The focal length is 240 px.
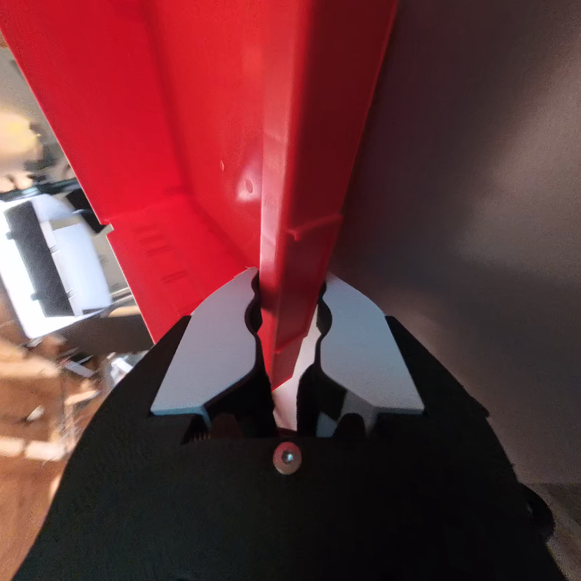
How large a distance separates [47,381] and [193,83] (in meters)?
5.298

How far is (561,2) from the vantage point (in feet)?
0.159

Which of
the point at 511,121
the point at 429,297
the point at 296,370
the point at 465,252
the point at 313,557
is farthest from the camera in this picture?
the point at 296,370

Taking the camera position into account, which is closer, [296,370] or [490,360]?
[490,360]

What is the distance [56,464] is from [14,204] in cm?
438.4

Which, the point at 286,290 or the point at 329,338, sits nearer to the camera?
the point at 329,338

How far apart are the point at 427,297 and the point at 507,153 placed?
0.183 feet

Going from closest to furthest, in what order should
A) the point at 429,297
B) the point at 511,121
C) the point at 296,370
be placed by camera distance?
the point at 511,121, the point at 429,297, the point at 296,370

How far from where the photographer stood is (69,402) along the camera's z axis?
4010 millimetres

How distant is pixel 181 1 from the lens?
6.03 inches

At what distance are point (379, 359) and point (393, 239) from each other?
0.189 ft

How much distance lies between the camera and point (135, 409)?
0.062m

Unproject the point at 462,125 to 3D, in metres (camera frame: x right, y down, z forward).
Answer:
(0.049, -0.048, 0.070)

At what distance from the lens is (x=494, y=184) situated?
6.9cm

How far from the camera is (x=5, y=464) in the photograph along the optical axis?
2.605 m

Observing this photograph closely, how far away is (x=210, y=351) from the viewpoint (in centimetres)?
7.9

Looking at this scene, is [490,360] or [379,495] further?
[490,360]

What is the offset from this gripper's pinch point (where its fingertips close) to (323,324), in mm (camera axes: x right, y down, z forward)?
(15, 24, -39)

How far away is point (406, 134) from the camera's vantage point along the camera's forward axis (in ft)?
0.280

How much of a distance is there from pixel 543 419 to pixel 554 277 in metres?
0.052

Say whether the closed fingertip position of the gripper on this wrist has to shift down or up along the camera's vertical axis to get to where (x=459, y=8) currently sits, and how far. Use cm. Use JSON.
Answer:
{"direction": "up", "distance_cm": 6.1}

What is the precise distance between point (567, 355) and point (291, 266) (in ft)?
0.288

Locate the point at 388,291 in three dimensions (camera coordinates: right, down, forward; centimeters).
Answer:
(5.0, 0.1, 12.3)

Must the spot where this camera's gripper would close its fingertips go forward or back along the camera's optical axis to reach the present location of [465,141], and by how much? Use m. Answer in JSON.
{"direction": "back", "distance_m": 0.073}

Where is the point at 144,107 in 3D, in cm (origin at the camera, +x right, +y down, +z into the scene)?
(-14.3, -17.9, 23.8)

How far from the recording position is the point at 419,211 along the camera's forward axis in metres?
0.092

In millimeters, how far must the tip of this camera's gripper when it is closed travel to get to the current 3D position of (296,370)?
183
